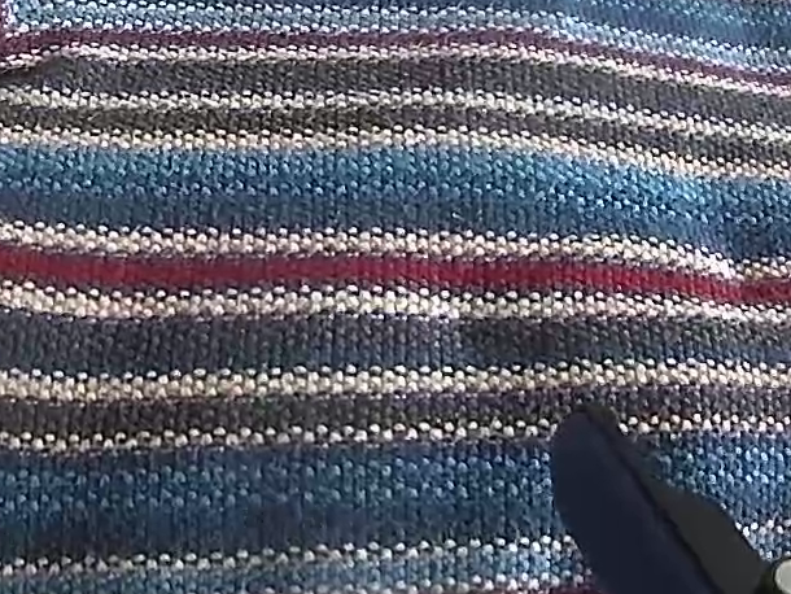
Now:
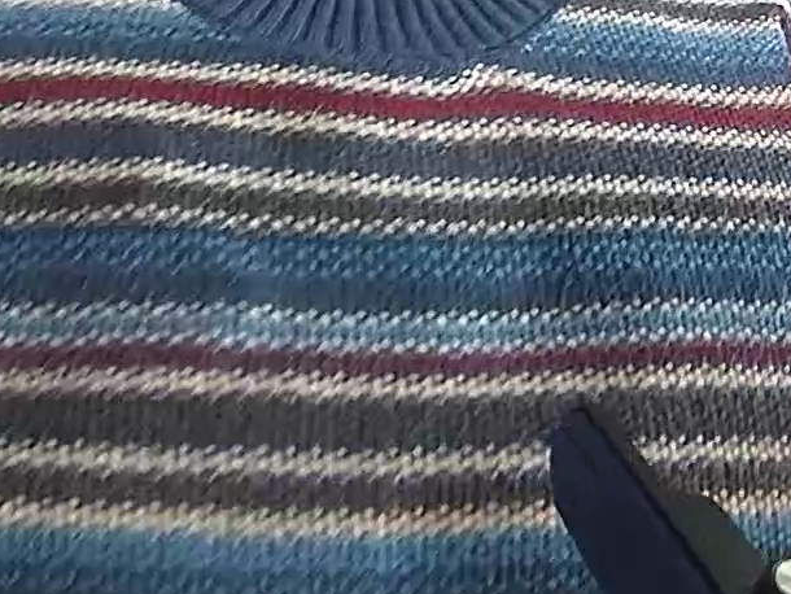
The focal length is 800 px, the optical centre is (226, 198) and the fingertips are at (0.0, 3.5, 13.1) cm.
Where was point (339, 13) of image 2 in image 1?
out of view
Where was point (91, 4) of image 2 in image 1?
out of view
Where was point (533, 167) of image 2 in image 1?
out of view
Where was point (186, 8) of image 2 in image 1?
out of view
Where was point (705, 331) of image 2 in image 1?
out of view
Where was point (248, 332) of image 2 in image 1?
[567, 31]
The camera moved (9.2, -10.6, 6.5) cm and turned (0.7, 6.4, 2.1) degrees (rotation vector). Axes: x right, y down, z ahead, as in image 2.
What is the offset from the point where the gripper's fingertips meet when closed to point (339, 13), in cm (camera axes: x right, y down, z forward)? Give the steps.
Match in image 1: out of view, so can't triangulate
Depth ≈ 30.8 cm
Right of the camera ≈ 4.4 cm
Down from the camera ≈ -7.3 cm
Offset = (right, down, depth) - fingertips = (4.4, -7.3, 30.8) - (0.0, 3.5, 13.1) = (4.4, -10.8, 17.7) cm
Is that point where the fingertips would close? no
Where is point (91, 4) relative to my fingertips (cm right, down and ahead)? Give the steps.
Match in image 1: out of view, so can't triangulate
Depth ≈ 31.1 cm
Right of the camera ≈ -5.4 cm
Down from the camera ≈ -7.8 cm
Offset = (right, down, depth) - fingertips = (-5.4, -7.8, 31.1) - (0.0, 3.5, 13.1) = (-5.4, -11.3, 18.0) cm
Is that point where the fingertips would close? no
